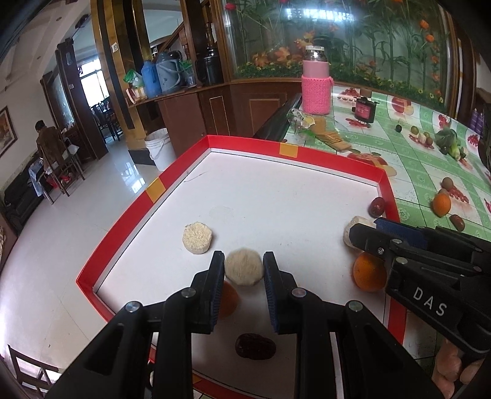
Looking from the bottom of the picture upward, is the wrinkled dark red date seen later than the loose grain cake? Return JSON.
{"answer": "no"}
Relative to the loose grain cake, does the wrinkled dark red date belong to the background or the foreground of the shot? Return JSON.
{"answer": "the foreground"}
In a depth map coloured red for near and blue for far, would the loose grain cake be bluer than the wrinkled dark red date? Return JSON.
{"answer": "yes"}
